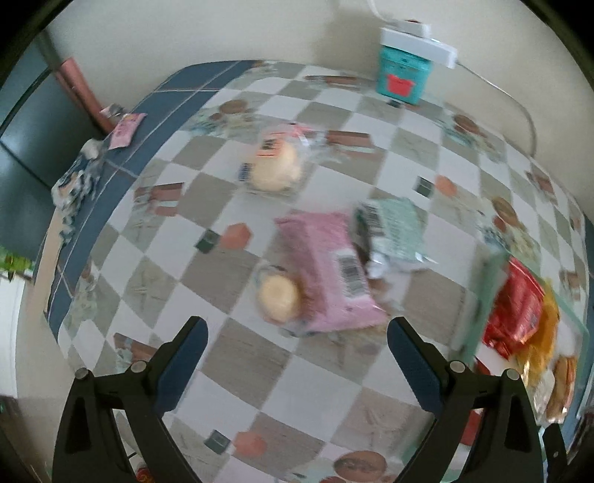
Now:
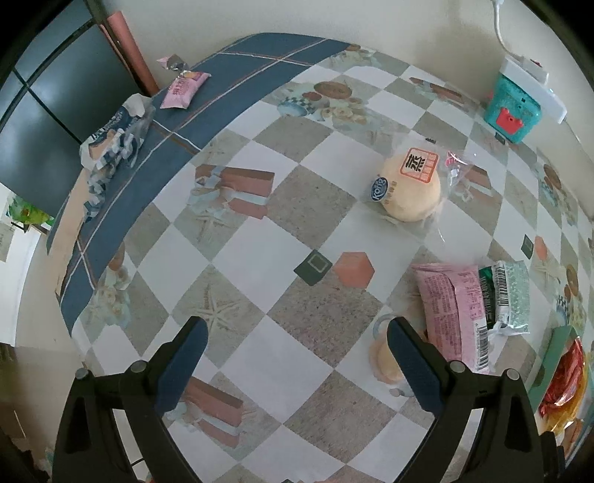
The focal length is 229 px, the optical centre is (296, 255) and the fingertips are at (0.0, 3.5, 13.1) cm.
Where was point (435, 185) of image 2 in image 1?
[285, 156]
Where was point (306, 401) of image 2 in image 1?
[212, 346]
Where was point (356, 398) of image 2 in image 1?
[251, 340]
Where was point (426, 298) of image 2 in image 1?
[289, 244]
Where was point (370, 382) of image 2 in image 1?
[260, 325]
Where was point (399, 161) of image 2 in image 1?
[258, 147]
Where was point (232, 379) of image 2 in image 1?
[161, 337]
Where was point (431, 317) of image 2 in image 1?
[295, 258]
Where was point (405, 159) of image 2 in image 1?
[262, 144]
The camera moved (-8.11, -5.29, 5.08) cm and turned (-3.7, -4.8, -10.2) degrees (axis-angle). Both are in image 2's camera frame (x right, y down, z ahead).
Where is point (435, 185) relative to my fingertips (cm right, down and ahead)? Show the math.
In image 1: (285, 156)
Lens distortion: too large to triangulate
Estimated depth ≈ 14.3 cm
Right of the camera ≈ 10.5 cm
Down from the camera ≈ -5.3 cm
From the fingertips = (right, down, depth) - fingertips = (10.5, -5.3, 14.3) - (0.0, 3.5, 13.1) = (10.5, -8.8, 1.2) cm
Between the fingers? no
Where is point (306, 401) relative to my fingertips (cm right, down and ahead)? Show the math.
In image 1: (212, 346)
Lens distortion: too large to triangulate
Estimated depth ≈ 14.8 cm
Right of the camera ≈ 0.8 cm
Down from the camera ≈ 11.1 cm
From the fingertips = (right, down, depth) - fingertips = (0.8, 11.1, 14.8) - (0.0, 3.5, 13.1) = (0.8, 7.6, 1.7) cm
Between the fingers? no
